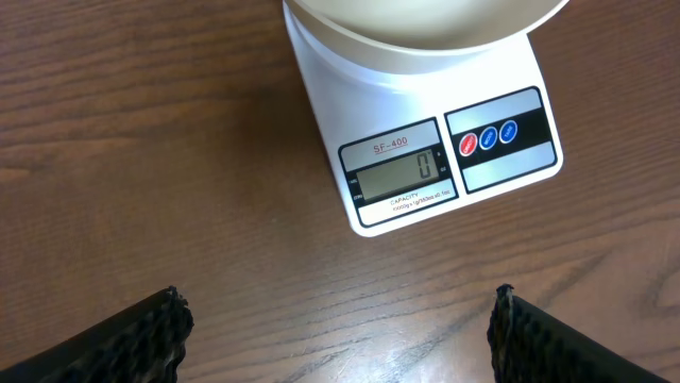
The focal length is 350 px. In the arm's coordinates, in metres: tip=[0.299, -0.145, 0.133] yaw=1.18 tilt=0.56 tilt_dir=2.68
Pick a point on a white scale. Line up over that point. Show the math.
White scale: pixel (440, 138)
Where the gripper would land: (330, 263)
Offset right in the image ~ 0.069 m
Offset up in the image ~ 0.081 m
Image right, in the arm's axes = (cos(yaw), sin(yaw)) = (cos(1.18), sin(1.18)) = (0.381, 0.925)
Image up, in the arm's axes = (-sin(yaw), cos(yaw)) = (-0.925, 0.381)
Move = offset right * image right + offset up * image up = 0.069 * (0.381, 0.925) + 0.081 * (-0.925, 0.381) = (-0.049, 0.095) m
Target = tip + move = (0.299, -0.145) + (-0.049, 0.095) = (0.250, -0.050) m
Length of the move = sqrt((-0.049)**2 + 0.095**2) = 0.107 m
Already lined up (within 0.02 m)? 0.107 >= 0.02, so no
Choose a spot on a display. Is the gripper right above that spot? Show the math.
Display: pixel (407, 171)
Where the gripper would land: (330, 263)
Offset right in the image ~ 0.047 m
Offset up in the image ~ 0.061 m
Image right, in the arm's axes = (cos(yaw), sin(yaw)) = (cos(1.18), sin(1.18)) = (0.381, 0.925)
Image up, in the arm's axes = (-sin(yaw), cos(yaw)) = (-0.925, 0.381)
Move = offset right * image right + offset up * image up = 0.047 * (0.381, 0.925) + 0.061 * (-0.925, 0.381) = (-0.039, 0.067) m
Target = tip + move = (0.299, -0.145) + (-0.039, 0.067) = (0.260, -0.078) m
Length of the move = sqrt((-0.039)**2 + 0.067**2) = 0.078 m
Lined up (within 0.02 m)? 0.078 >= 0.02, so no
